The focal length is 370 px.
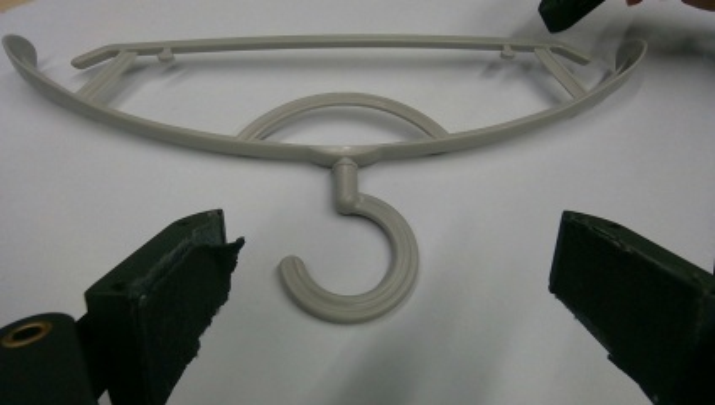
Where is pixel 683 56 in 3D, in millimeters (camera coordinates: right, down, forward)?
(263, -118, 293)

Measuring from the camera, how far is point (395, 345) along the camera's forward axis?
0.159 m

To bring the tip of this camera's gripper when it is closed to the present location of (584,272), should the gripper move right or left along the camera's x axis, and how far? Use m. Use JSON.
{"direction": "right", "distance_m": 0.040}

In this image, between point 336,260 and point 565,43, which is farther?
point 565,43

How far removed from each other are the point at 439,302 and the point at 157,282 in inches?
5.21

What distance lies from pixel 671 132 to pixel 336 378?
0.265m

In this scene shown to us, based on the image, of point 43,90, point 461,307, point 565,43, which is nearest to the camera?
point 461,307

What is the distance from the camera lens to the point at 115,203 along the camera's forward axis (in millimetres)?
197

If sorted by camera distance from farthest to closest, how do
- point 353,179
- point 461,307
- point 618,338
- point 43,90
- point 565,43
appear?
1. point 565,43
2. point 43,90
3. point 353,179
4. point 461,307
5. point 618,338

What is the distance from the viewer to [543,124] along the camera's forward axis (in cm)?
24.2

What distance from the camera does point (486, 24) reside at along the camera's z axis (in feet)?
1.042

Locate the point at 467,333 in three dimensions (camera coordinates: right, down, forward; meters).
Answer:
(0.049, 0.058, 0.163)

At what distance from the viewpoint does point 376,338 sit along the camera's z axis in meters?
0.160

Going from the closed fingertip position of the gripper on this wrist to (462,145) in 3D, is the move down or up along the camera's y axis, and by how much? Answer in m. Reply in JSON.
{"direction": "up", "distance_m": 0.043}

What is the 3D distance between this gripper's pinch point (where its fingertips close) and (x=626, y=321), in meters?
0.062

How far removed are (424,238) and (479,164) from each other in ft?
0.215

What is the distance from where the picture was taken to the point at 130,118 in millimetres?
228

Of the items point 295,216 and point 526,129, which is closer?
point 295,216

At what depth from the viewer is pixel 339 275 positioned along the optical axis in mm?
177

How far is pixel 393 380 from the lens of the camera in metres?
0.151

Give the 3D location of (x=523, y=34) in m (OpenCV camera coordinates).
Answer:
(0.142, -0.144, 0.312)

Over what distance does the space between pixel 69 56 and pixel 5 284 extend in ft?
0.619

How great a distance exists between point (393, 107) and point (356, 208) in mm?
86

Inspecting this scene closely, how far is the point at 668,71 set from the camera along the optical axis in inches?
11.09

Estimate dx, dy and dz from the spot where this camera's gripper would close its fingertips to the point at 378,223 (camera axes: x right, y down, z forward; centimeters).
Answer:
(0.1, 0.3, 7.9)

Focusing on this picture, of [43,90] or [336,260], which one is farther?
[43,90]

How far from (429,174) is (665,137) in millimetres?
165
